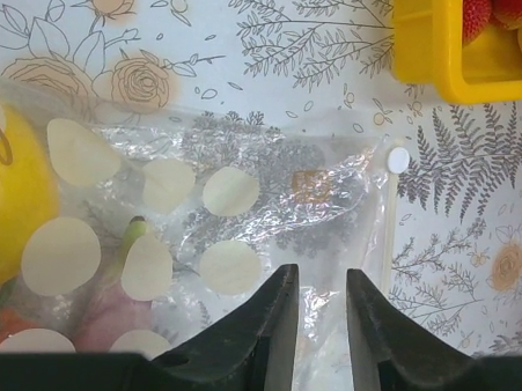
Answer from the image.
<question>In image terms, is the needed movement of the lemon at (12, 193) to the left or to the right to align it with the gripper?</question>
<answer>right</answer>
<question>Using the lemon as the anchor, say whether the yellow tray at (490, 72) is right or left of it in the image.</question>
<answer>right</answer>
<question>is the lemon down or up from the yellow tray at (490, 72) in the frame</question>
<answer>down</answer>
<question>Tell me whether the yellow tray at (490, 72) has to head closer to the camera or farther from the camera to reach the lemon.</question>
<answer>closer</answer>
